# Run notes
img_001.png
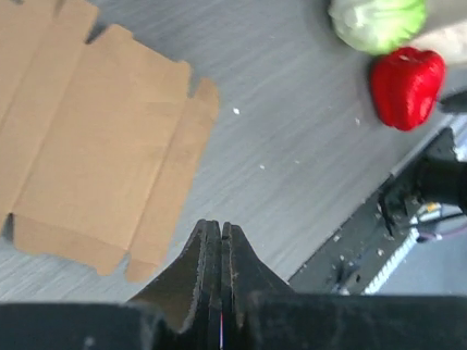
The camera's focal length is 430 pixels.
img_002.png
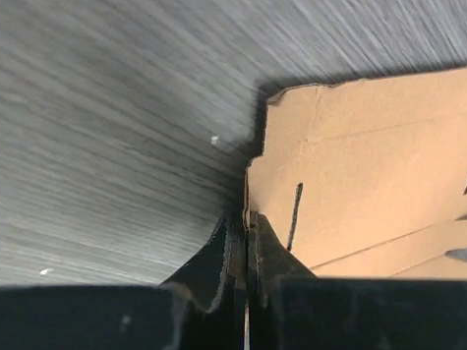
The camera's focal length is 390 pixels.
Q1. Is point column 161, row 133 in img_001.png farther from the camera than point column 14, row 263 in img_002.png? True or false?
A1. True.

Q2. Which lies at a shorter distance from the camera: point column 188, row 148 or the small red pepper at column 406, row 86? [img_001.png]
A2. point column 188, row 148

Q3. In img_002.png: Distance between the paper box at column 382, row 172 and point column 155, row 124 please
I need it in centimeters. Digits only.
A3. 11.2

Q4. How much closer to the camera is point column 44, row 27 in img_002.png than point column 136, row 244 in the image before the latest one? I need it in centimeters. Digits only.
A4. 24.1

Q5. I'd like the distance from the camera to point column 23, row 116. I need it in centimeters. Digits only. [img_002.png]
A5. 10.4

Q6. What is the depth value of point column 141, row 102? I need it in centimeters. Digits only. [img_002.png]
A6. 11.5

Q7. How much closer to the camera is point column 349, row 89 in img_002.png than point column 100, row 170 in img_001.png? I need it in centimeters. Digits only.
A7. 16.8

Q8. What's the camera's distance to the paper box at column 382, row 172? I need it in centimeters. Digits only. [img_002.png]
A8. 17.9

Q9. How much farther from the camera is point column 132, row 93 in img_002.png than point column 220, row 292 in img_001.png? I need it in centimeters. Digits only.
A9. 3.0

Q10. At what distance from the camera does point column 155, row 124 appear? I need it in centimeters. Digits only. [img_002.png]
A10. 12.1

